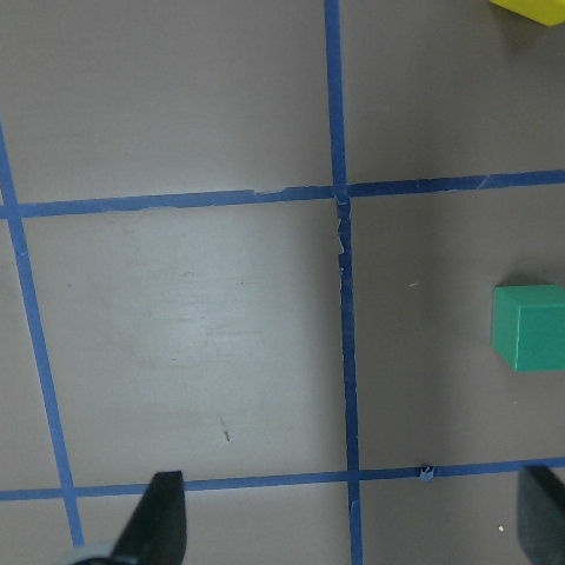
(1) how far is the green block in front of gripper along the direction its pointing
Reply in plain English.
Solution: The approach-axis offset between the TCP and the green block is 21.5 cm.
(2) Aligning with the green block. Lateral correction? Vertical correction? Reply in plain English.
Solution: Lining the jaws up with the green block requires a translation of 14.5 cm to the right and 0.4 cm up.
